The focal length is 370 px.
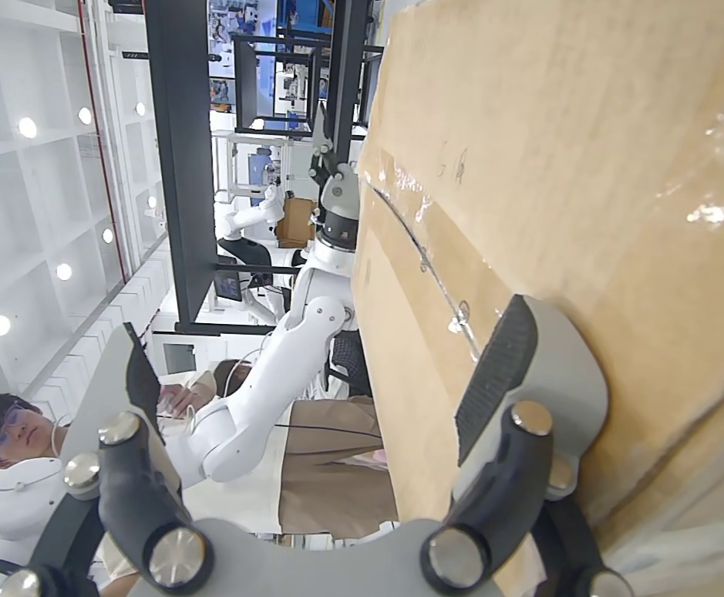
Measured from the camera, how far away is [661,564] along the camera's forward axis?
88mm

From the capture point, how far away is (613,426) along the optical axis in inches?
3.11

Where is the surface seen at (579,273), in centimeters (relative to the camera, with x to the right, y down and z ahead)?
(5.1, -0.5, 9.0)

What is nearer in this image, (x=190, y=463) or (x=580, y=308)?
(x=580, y=308)

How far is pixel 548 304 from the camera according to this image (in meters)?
0.101

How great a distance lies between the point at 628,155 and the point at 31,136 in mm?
5089

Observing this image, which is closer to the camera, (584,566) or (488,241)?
(584,566)

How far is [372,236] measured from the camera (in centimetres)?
28.2

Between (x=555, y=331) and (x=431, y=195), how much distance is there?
0.107 metres

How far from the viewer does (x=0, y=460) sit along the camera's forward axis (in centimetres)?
80.1

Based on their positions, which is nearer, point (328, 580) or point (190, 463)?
point (328, 580)

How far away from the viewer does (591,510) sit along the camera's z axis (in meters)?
0.081

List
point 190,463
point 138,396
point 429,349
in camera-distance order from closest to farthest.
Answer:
point 138,396 → point 429,349 → point 190,463

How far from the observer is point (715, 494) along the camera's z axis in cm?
6.7

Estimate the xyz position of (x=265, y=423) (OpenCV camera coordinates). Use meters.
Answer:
(-0.137, 0.179, 0.519)

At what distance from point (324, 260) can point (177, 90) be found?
0.471m

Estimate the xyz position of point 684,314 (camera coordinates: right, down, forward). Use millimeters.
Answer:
(55, 3, 65)

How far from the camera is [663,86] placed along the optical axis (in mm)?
68

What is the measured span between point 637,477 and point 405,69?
0.229 metres

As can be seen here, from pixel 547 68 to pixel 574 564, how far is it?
0.384 ft

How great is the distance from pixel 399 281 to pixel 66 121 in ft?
17.619

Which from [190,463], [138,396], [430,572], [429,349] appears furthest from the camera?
[190,463]

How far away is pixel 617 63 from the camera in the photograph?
79mm
